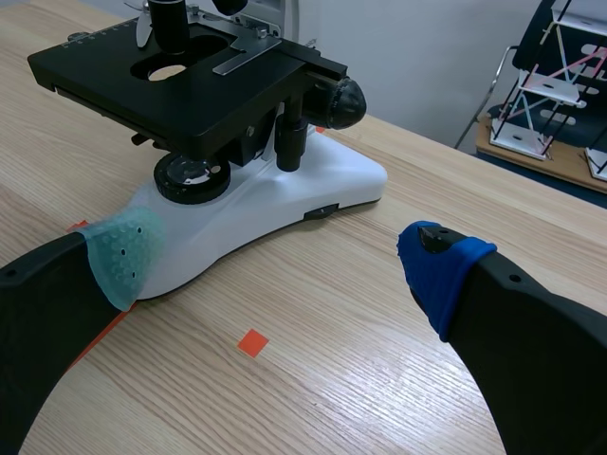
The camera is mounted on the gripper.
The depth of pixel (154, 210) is 31.2cm.
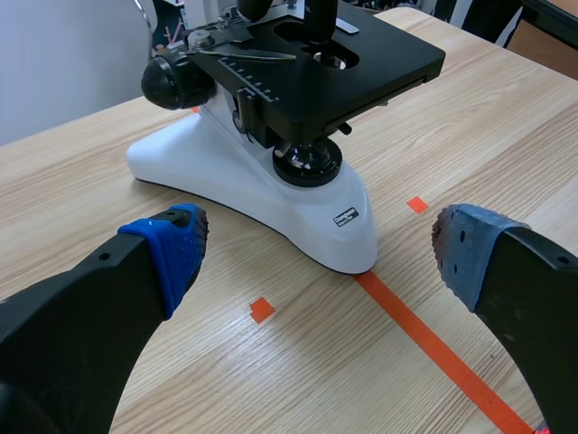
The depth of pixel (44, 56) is 114.7cm.
